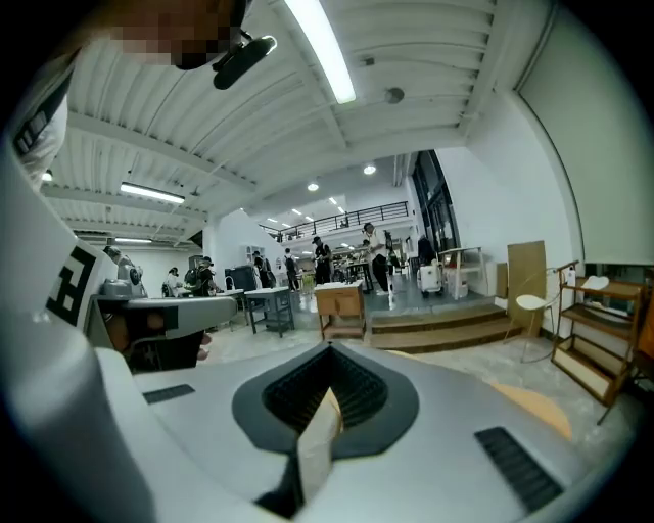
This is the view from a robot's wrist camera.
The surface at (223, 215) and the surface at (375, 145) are 3.4 m apart.
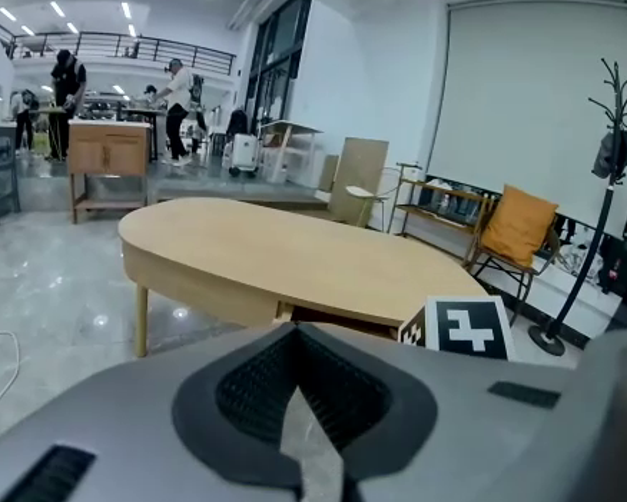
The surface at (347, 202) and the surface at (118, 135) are 2.2 m apart.
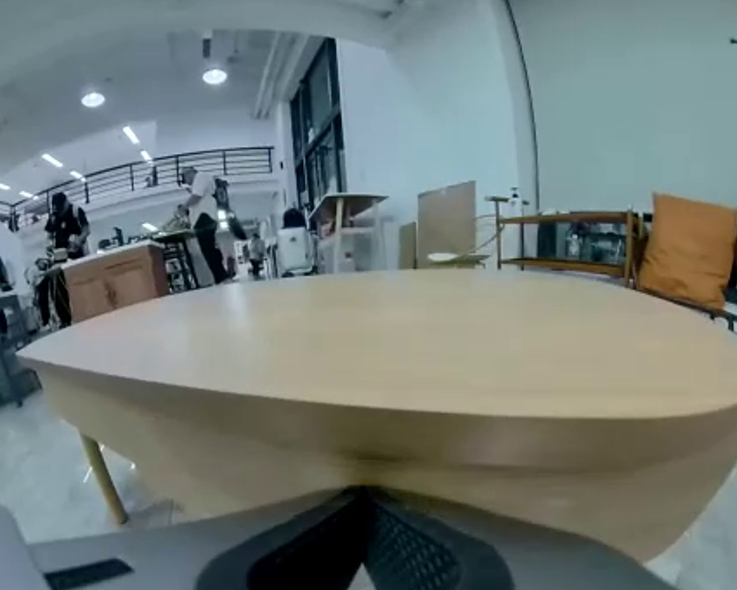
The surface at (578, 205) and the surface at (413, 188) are 1.4 m apart.
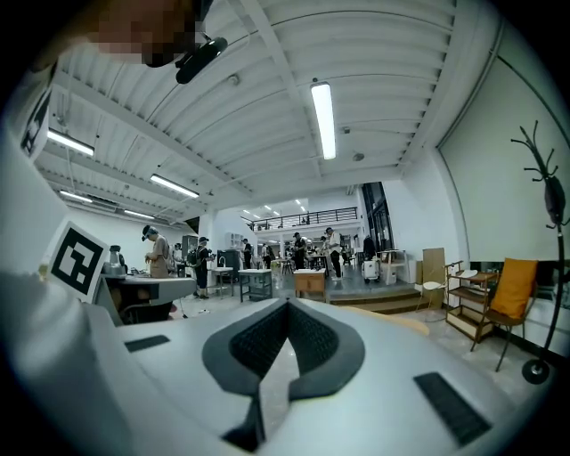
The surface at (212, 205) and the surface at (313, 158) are 3.4 m apart.
